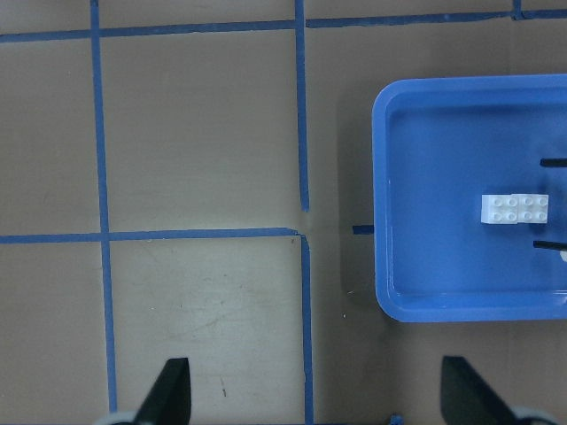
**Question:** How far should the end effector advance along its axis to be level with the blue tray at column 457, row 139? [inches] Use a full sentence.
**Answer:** The along-axis distance from the fingertips to the blue tray at column 457, row 139 works out to 12.9 inches.

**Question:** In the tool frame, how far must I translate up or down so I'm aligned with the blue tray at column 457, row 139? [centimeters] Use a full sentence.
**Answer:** The up/down move of the end effector in its own frame that lines it up with the blue tray at column 457, row 139 is 10.7 centimeters up.

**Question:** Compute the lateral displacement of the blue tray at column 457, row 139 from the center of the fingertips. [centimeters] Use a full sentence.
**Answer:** Seen from the wrist camera, the blue tray at column 457, row 139 is offset from the fingertips by 18.2 centimeters right.

